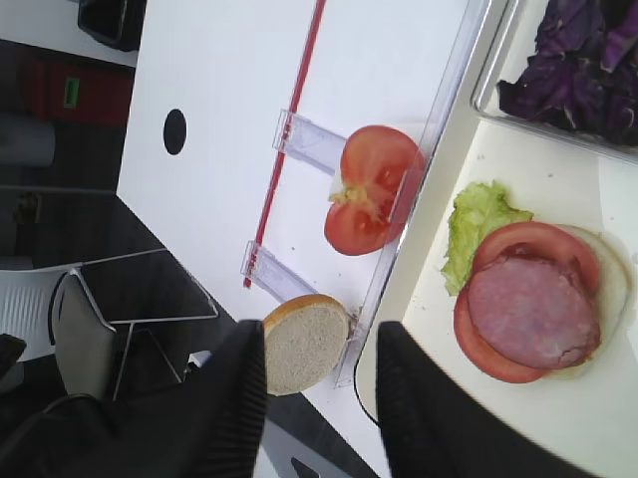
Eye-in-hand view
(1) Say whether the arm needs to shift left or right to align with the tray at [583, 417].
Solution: The answer is right.
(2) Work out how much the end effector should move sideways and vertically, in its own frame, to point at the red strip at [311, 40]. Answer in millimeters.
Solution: Shift 7 mm to the left and 66 mm up.
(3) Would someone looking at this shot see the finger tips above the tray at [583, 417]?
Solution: Yes.
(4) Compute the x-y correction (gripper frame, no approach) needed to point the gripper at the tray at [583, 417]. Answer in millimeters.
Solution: The in-plane displacement from the gripper axis to the tray at [583, 417] amounts to 148 mm to the right and 129 mm down.
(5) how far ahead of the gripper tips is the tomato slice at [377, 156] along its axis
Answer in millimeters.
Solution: The tomato slice at [377, 156]: 221 mm.
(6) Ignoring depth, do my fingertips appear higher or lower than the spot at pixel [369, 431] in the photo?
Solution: In the photo, the fingertips appear higher than the spot at pixel [369, 431].
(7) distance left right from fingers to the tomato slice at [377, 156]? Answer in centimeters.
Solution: That's 3.9 cm to the right.
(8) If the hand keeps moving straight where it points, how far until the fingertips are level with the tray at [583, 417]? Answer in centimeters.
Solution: 11.7 cm ahead.
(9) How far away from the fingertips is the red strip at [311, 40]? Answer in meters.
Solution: 0.374 m from the fingertips.
